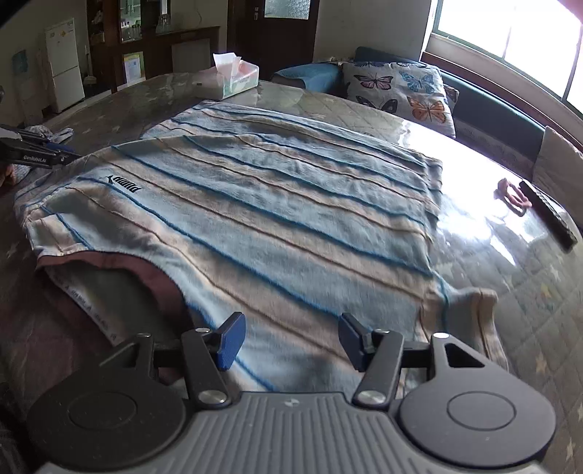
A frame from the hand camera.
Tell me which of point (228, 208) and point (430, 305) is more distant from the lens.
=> point (228, 208)
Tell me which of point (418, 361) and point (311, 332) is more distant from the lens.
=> point (311, 332)
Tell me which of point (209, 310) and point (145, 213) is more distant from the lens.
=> point (145, 213)
